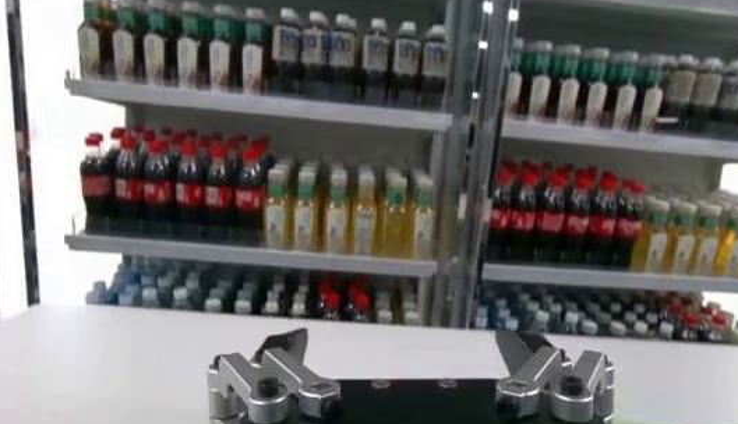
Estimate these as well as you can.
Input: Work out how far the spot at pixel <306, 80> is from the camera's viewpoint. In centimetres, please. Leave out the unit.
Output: 109.5
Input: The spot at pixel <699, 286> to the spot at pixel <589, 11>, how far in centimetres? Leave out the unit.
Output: 78.1
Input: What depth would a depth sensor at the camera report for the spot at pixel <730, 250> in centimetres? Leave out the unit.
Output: 117.9
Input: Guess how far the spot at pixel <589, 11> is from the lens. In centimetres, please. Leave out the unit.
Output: 123.0
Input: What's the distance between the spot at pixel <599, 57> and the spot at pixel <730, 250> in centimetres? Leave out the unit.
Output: 61.4
